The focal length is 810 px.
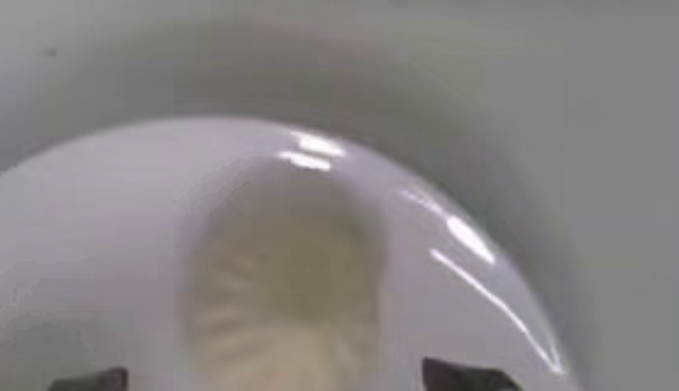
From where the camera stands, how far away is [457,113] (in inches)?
14.45

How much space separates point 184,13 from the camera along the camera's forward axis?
0.338 m

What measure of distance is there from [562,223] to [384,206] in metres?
0.094

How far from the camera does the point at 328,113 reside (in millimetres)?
350

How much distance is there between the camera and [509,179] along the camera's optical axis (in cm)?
37.0

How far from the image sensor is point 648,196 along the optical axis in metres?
0.388

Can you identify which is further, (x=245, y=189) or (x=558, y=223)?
(x=558, y=223)

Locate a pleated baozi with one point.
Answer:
(282, 306)

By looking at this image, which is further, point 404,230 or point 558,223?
point 558,223

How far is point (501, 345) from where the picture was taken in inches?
13.34

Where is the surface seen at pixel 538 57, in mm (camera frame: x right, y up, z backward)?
(90, 63, -381)

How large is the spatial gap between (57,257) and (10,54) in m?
0.086

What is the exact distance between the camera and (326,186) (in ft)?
1.069

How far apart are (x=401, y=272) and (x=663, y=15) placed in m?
0.185

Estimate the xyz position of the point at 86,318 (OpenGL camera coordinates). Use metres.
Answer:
(-0.099, -0.048, -0.307)

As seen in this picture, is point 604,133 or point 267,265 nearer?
point 267,265

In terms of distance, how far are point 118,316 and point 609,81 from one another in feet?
0.812

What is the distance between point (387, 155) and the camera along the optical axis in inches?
13.96
